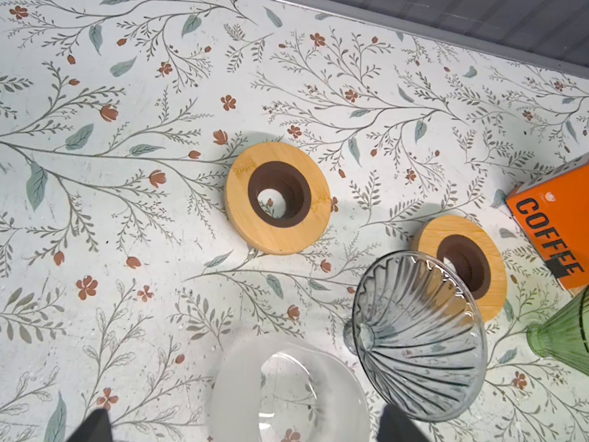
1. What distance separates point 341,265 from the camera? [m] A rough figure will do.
0.38
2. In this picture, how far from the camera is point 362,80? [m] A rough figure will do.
0.46
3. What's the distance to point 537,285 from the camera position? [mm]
465
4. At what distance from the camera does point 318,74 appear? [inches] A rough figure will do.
17
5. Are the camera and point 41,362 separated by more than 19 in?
No.
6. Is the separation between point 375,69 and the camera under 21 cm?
No.
